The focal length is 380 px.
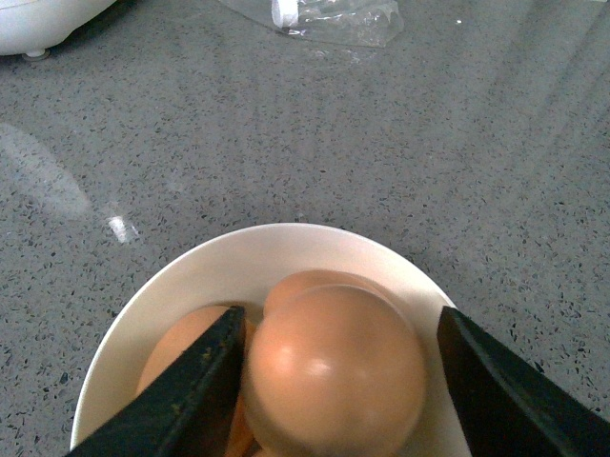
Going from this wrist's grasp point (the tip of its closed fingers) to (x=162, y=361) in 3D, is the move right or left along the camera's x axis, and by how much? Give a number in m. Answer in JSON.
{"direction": "left", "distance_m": 0.050}

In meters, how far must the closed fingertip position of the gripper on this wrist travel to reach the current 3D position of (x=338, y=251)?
0.038

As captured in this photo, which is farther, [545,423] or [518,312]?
[518,312]

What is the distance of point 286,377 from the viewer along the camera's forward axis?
8.2 centimetres

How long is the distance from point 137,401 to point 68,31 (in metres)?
0.305

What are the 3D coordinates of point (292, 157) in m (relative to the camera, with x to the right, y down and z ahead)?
(-0.008, -0.045, 0.227)

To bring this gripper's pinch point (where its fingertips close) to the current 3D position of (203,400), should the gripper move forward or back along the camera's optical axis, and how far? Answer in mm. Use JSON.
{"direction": "back", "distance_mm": 31}

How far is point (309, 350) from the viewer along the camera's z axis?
8.3cm

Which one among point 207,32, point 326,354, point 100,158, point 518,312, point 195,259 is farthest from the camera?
point 207,32

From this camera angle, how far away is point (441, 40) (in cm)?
32.2

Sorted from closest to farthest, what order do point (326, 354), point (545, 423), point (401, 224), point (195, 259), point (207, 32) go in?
point (545, 423)
point (326, 354)
point (195, 259)
point (401, 224)
point (207, 32)

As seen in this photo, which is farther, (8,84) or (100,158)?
(8,84)

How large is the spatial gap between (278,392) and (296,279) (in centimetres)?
5.3

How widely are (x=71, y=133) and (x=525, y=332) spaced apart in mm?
273

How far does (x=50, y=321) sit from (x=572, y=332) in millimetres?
228

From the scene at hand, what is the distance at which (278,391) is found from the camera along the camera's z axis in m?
0.082

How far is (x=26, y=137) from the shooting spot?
0.756 feet

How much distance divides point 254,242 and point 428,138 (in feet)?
0.521

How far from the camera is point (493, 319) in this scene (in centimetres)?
16.9

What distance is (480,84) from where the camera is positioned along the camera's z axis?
0.283m

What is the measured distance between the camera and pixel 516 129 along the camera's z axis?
9.94 inches

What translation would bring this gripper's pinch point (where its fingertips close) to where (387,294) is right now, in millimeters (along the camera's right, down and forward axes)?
(20, -1, 30)

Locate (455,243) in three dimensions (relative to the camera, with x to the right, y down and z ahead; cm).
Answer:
(7.6, 0.5, 19.3)

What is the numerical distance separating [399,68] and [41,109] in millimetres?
255

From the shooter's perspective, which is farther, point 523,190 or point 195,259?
point 523,190

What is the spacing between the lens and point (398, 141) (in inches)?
9.44

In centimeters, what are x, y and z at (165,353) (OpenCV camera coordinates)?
(-4.2, 3.6, 11.4)
